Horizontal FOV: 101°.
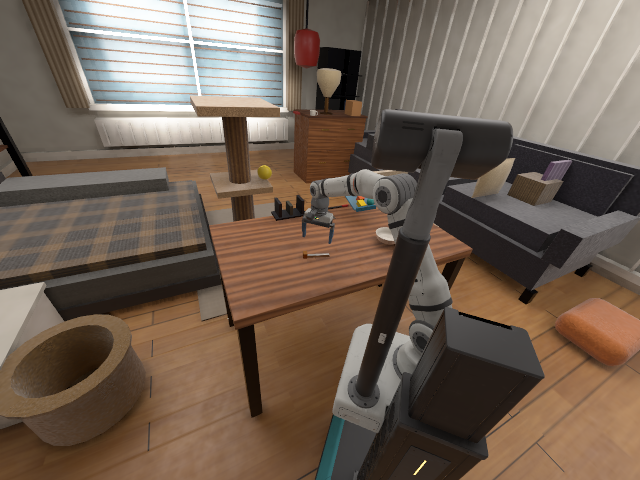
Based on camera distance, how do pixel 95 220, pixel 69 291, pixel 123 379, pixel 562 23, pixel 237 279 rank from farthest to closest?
pixel 562 23 → pixel 95 220 → pixel 69 291 → pixel 123 379 → pixel 237 279

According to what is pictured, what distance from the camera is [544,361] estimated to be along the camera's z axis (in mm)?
1790

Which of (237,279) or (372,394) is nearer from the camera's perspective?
(372,394)

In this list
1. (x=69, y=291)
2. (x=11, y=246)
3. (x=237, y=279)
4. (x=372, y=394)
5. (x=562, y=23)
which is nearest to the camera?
(x=372, y=394)

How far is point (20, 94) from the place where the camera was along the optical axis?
3.666 meters

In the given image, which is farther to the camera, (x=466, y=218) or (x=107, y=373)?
(x=466, y=218)

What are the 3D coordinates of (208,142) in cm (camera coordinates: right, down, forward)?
(-206.0, -180.2, 483.7)

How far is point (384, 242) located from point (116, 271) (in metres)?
1.751

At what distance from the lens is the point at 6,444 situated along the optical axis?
121.1 cm

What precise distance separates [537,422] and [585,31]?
135.24 inches

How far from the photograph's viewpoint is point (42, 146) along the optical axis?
159.08 inches

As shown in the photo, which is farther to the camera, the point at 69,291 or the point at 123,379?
the point at 69,291

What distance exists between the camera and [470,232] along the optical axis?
2.586m

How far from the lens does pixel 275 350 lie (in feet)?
5.603

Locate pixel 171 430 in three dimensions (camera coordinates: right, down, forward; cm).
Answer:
(-74.0, 94.9, 130.4)

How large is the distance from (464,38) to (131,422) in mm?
5009

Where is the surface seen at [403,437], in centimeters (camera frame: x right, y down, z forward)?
(17.4, 41.1, 54.5)

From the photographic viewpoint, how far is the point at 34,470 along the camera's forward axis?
1.145 meters

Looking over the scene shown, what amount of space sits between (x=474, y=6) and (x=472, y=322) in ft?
14.611

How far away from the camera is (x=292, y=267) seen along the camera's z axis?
3.920 feet

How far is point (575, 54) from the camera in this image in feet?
8.467

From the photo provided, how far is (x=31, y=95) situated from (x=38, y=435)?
479.8 cm

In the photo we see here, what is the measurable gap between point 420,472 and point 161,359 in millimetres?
1578
